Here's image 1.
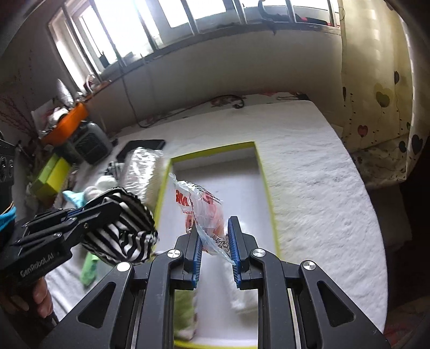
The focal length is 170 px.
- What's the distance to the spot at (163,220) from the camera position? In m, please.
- 0.227 m
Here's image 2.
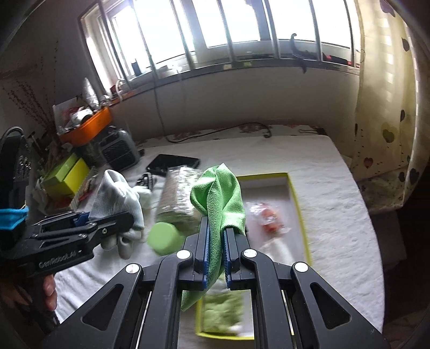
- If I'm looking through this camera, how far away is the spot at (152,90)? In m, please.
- 0.517 m
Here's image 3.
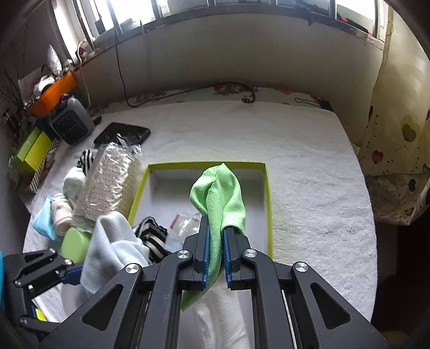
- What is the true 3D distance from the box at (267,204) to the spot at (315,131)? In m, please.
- 0.187 m
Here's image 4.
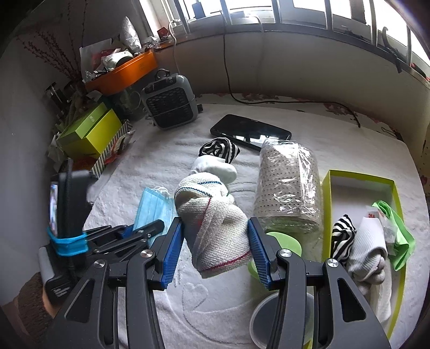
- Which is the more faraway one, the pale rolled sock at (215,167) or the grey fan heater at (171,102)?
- the grey fan heater
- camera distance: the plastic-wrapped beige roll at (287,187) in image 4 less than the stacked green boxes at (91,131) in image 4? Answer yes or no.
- yes
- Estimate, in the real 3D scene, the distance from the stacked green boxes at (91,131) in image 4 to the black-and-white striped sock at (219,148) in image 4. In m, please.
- 0.392 m
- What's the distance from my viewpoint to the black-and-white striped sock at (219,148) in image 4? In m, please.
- 0.270 m
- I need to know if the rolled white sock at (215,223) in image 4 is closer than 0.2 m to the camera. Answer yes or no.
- yes
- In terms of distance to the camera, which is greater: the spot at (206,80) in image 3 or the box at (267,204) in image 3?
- the spot at (206,80) in image 3
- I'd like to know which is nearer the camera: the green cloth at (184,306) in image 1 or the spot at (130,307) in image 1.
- the spot at (130,307) in image 1
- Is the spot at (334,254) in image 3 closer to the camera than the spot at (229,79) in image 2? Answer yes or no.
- yes
